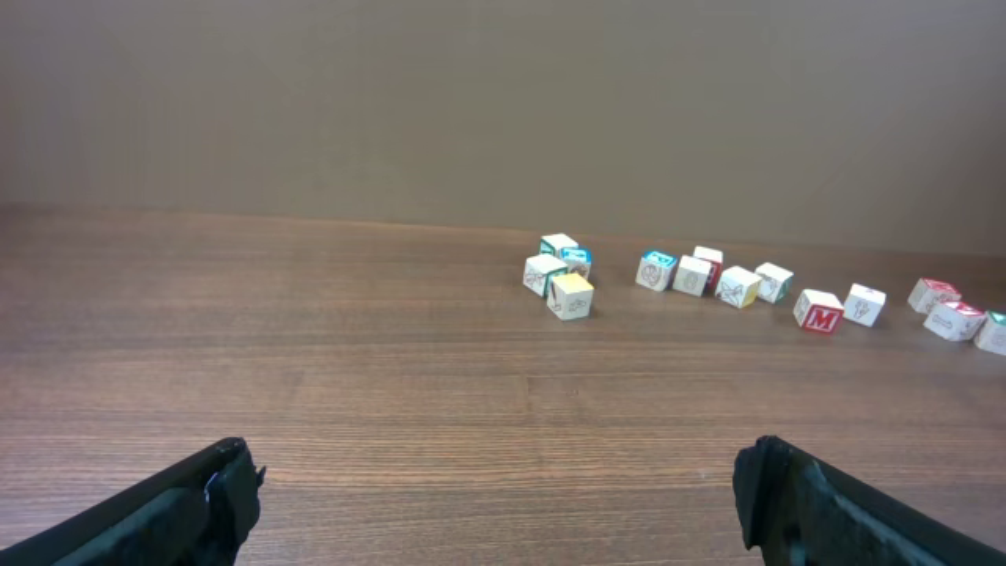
- Estimate the cream cube located at (571, 291)'s real width, not how big it looks in the image. I need it in cm. A rough figure will do. Number only.
= 4
- How far from the camera would you say the red-lettered cube located at (819, 308) is? I need it in cm. A rough figure will do. Number only.
= 49
